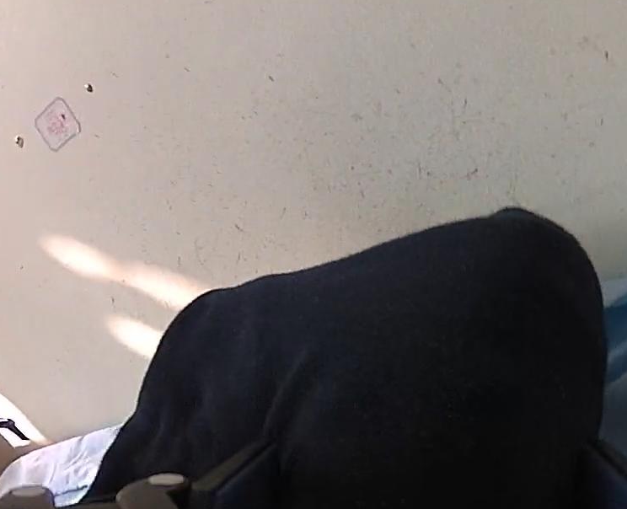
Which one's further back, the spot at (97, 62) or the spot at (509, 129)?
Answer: spot at (97, 62)
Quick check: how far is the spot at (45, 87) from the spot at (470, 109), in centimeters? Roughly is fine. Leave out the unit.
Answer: 21
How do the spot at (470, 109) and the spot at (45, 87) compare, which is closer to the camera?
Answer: spot at (470, 109)
